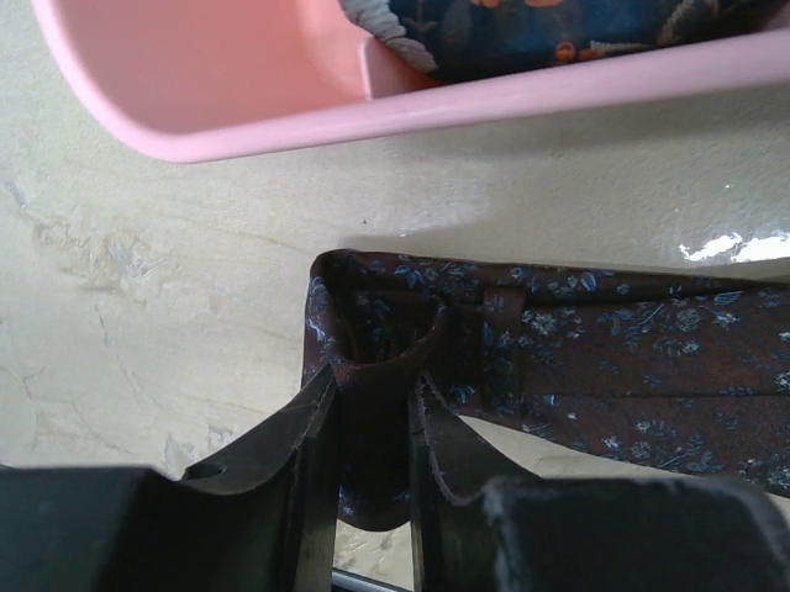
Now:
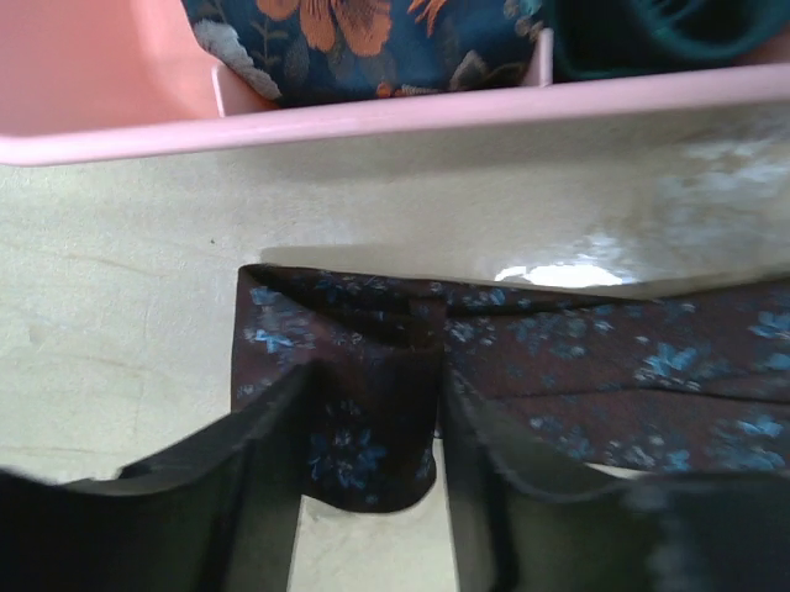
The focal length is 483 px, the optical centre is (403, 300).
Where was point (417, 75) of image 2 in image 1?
[614, 26]
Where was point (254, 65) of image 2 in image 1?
[406, 35]
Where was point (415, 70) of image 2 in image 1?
[610, 20]
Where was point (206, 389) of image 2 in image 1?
hidden
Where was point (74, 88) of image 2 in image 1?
[236, 75]
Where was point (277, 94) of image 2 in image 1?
[432, 66]
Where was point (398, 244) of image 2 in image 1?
[564, 229]
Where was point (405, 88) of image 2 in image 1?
[595, 45]
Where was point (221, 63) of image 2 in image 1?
[370, 36]
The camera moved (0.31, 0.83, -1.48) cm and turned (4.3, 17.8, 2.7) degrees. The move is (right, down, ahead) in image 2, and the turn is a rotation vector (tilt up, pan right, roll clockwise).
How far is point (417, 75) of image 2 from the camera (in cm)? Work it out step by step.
Same point in image 1: (614, 26)
Lens distortion: small
Without the rotation = (614, 26) rotated by (-4.3, -17.8, -2.7) degrees = (437, 85)
Disparity in x = 437 - 417 = 20 px
Pixels from centre = 437 - 403 = 34 px
Depth = (focal length * move right - pixels from centre * move ahead) / disparity = (483 * 0.31 - 34 * (-1.48)) / 20 = (149.73 - (-50.32)) / 20 = 200.05 / 20 = 10.0 cm
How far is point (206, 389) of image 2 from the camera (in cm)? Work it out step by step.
Same point in image 1: hidden, so can't triangulate
Depth by eye ≈ 20.1 cm
